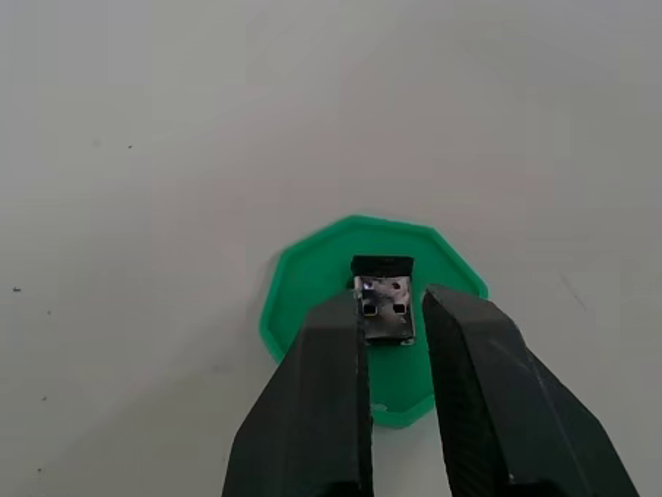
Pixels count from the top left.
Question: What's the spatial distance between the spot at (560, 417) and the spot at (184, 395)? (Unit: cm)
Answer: 7.9 centimetres

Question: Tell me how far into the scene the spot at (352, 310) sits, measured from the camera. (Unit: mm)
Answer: 84 millimetres

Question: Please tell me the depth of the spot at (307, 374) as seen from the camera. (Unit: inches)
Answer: 2.8 inches

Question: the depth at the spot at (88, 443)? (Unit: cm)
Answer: 11.3 centimetres

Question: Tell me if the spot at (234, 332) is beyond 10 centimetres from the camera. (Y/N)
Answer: Y

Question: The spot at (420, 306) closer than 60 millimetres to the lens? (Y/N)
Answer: N

